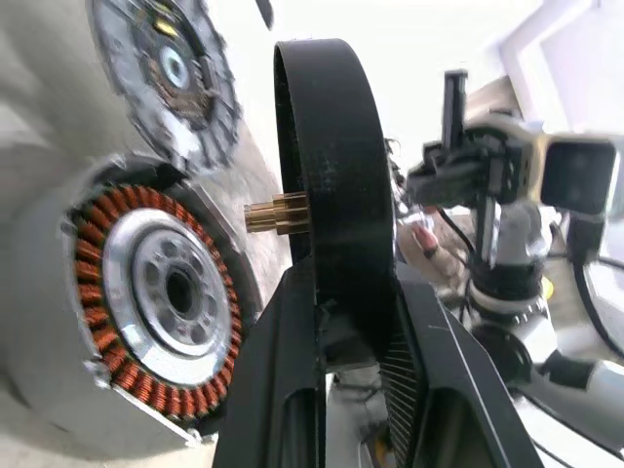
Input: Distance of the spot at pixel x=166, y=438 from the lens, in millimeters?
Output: 115 mm.
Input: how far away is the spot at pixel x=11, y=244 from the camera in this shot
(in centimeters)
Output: 10.2 cm.
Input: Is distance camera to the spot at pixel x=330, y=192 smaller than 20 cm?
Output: Yes.
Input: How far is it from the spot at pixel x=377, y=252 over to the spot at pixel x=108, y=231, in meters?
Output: 0.088 m.
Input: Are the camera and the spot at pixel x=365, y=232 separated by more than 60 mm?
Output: Yes.
